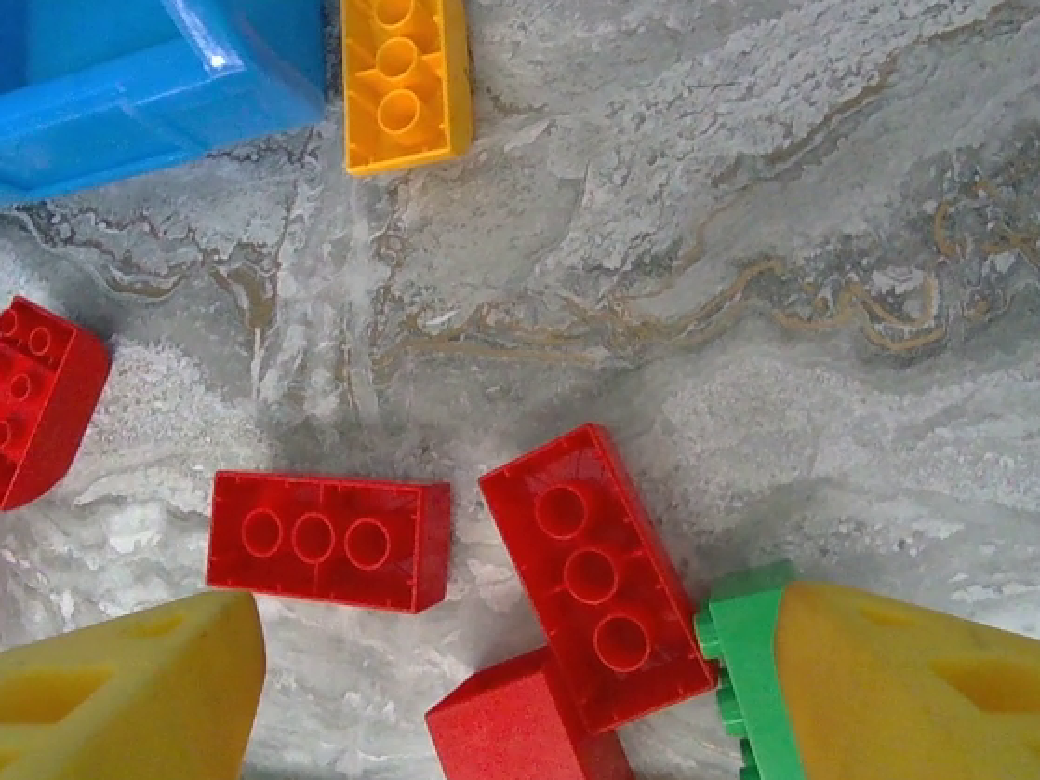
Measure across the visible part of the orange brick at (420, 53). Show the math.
Real span ≈ 3.5 cm
Edge pixels: (342, 59), (467, 51)
Span in the image = √((467 - 342)² + (59 - 51)²) = 125 px
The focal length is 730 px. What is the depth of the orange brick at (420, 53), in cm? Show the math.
Depth = focal length × real span / span in the image = 730 × 3.5 / 125 = 20.4 cm
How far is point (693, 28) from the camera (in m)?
0.20
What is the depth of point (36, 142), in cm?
20.5
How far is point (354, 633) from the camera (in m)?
0.21
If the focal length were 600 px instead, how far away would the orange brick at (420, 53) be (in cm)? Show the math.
Depth = focal length × real span / span in the image = 600 × 3.5 / 125 = 16.8 cm
